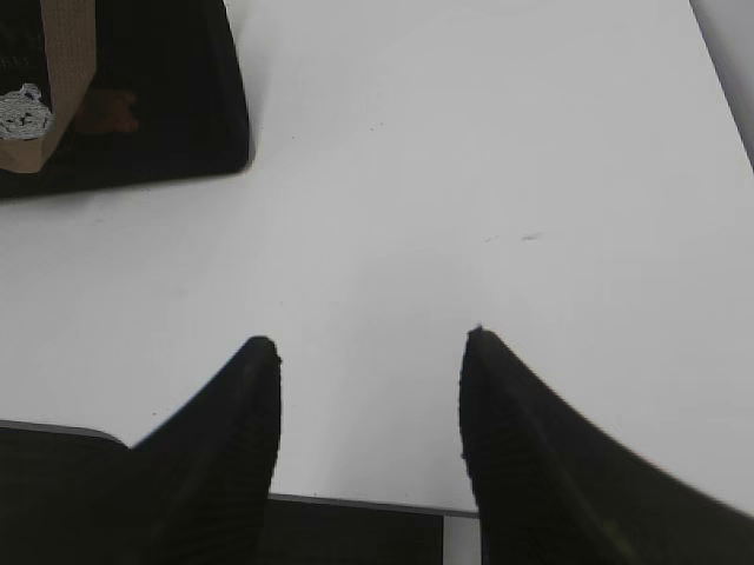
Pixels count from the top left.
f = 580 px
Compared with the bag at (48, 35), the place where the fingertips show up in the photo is lower.
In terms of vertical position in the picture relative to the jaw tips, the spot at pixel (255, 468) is further down.
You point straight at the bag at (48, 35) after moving 17cm left and 5cm up.
